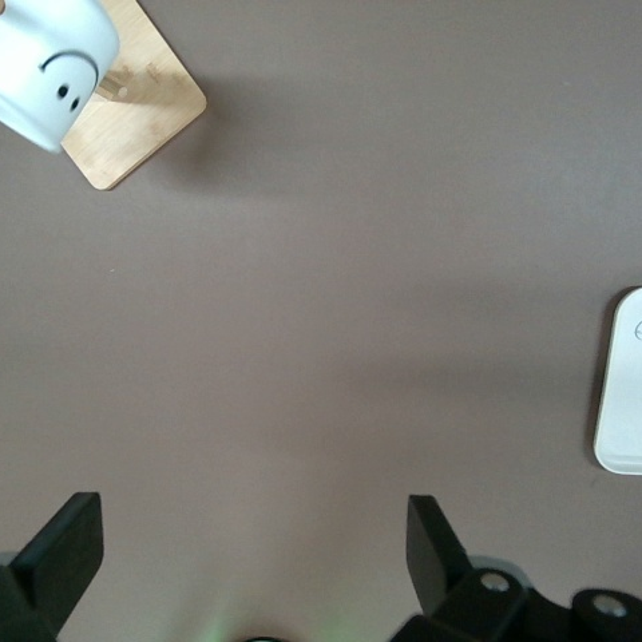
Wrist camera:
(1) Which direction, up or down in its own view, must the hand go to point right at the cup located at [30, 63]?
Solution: Go up to aim at the cup located at [30, 63].
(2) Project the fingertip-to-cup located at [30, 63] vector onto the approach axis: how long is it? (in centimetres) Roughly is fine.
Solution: Still 14 centimeters.
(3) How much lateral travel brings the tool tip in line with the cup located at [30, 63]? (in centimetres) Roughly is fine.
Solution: Estimate: 14 centimeters to the left.
